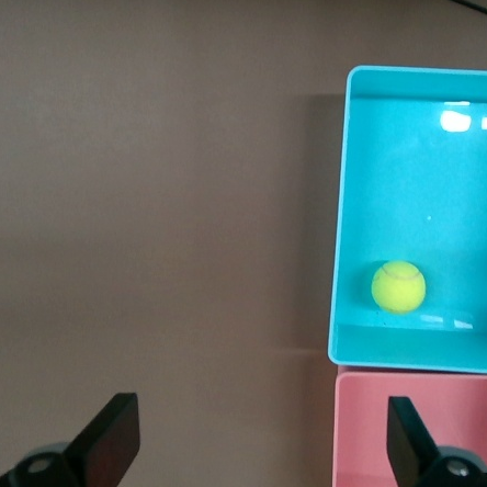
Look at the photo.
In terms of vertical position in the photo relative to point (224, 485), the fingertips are further up.
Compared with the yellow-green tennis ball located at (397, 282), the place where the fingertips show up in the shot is lower.
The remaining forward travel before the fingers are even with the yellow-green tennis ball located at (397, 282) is 0.338 m.
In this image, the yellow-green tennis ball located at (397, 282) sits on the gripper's right.
